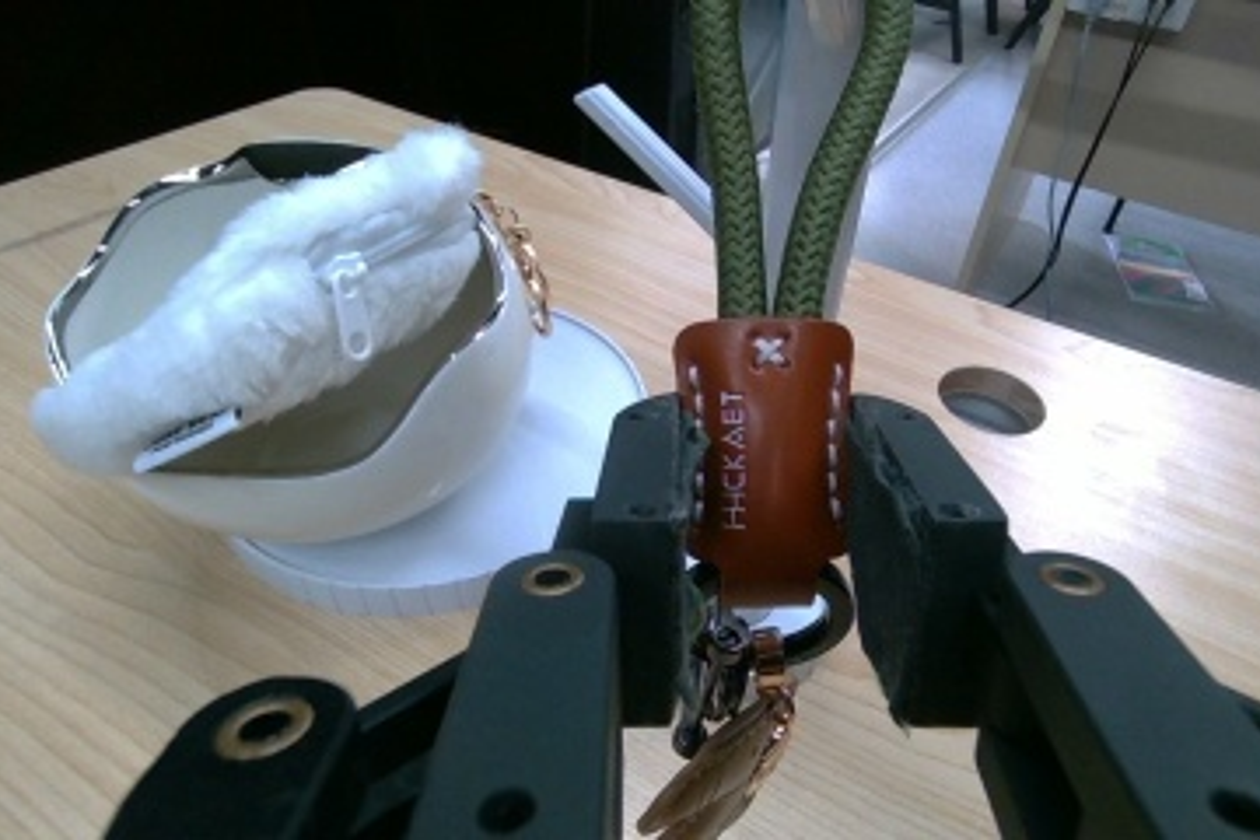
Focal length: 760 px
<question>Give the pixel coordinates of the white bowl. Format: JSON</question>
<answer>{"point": [299, 474]}</answer>
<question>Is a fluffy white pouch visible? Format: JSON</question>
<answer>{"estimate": true}</answer>
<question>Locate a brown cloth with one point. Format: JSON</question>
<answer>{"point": null}</answer>
